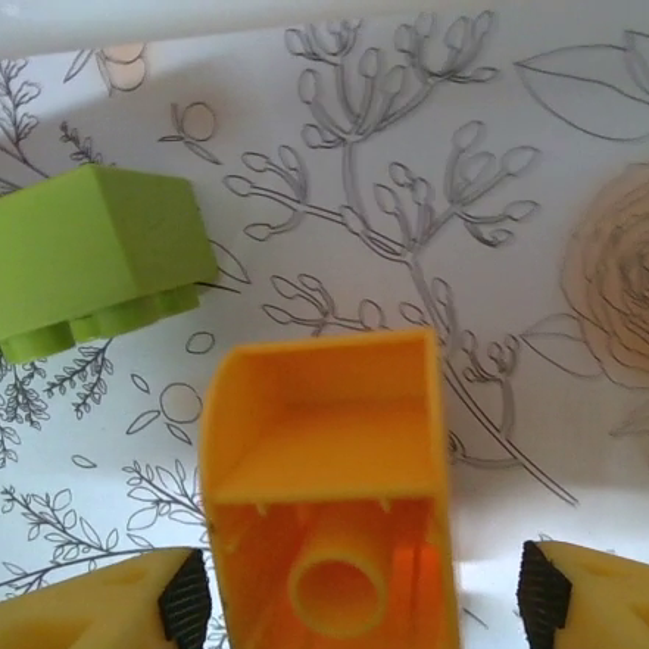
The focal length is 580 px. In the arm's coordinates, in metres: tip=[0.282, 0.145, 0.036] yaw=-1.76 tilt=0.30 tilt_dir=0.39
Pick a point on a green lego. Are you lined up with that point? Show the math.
Green lego: at (30, 272)
Where the gripper would land: (364, 571)
Offset right in the picture ≈ -0.047 m
Offset up in the picture ≈ 0.049 m
Picture right, in the arm's axes = (cos(yaw), sin(yaw)) = (cos(-1.76), sin(-1.76)) = (-0.188, -0.982)
Picture up, in the arm's axes = (-sin(yaw), cos(yaw)) = (0.982, -0.188)
Move = offset right × picture right + offset up × picture up = -0.047 × (-0.188, -0.982) + 0.049 × (0.982, -0.188) = (0.057, 0.037) m
New position = tip + move = (0.282, 0.145) + (0.057, 0.037) = (0.339, 0.182) m
Length of the move = √(0.057² + 0.037²) = 0.068 m
Lined up (within 0.02 m)? 0.068 ≥ 0.02, so no
